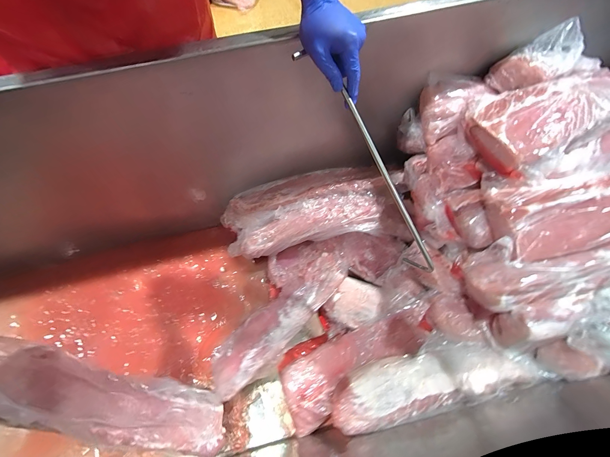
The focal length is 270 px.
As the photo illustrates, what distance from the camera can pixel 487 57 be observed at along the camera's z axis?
58.0cm

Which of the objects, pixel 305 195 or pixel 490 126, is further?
pixel 305 195

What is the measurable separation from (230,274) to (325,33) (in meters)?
0.66

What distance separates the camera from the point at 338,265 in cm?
72.1

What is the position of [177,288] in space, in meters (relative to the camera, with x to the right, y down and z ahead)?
(-0.373, 0.174, 0.779)

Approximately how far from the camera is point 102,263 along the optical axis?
2.700 feet

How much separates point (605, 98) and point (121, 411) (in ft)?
3.33

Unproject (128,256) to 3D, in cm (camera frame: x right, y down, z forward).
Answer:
(-54.8, 8.7, 82.9)

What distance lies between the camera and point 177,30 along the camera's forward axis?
0.40 m

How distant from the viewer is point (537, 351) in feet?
1.57

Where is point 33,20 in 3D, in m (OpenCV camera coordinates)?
(-0.336, -0.257, 0.331)

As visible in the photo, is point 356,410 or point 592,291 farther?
point 356,410

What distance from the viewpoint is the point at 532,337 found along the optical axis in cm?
41.9

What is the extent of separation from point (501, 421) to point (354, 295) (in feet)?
1.21

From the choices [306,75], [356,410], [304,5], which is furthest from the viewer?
[306,75]

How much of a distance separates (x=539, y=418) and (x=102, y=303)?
3.392ft

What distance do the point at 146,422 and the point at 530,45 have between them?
1.04 meters

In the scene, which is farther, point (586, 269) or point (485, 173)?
point (485, 173)

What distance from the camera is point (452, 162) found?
21.64 inches

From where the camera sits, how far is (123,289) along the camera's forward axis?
77.2 cm

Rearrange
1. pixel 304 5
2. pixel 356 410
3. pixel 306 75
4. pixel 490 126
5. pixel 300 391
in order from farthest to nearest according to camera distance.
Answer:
pixel 306 75 → pixel 300 391 → pixel 356 410 → pixel 490 126 → pixel 304 5

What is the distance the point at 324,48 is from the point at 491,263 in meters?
0.44

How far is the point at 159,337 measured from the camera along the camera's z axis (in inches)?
28.48
